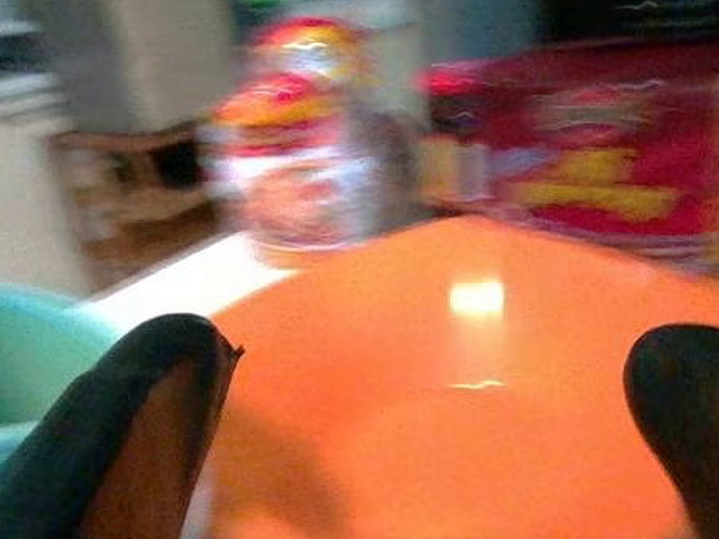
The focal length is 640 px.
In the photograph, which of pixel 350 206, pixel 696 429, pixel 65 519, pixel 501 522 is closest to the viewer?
pixel 65 519

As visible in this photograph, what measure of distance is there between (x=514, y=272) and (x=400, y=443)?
0.287 ft

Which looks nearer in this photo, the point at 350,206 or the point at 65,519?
the point at 65,519

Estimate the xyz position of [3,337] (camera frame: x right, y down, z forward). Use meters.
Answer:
(-0.090, 0.017, 0.164)

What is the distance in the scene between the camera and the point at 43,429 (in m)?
0.067

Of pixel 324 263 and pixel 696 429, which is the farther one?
pixel 324 263

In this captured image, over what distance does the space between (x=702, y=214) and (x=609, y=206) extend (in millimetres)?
39

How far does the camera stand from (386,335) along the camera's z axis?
0.888 feet

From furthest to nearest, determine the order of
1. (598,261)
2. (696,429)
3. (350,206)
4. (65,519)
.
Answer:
1. (350,206)
2. (598,261)
3. (696,429)
4. (65,519)

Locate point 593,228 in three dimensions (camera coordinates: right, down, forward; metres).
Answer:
(0.110, -0.019, 0.299)

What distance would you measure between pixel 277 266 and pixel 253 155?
7.1 centimetres

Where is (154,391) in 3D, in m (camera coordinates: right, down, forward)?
(-0.024, 0.014, 0.074)

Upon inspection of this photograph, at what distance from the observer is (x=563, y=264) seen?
26.0 centimetres

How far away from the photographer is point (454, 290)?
0.911ft

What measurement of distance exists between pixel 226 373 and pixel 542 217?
24.5 cm

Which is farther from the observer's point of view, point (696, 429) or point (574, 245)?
point (574, 245)

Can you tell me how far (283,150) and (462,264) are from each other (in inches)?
6.47

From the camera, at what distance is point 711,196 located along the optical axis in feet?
0.859

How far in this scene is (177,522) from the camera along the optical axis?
0.271 ft

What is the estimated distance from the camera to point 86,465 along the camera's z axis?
0.062m

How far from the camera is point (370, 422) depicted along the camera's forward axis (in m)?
0.251

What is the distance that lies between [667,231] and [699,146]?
0.039 metres

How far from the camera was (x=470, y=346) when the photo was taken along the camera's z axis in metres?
0.269
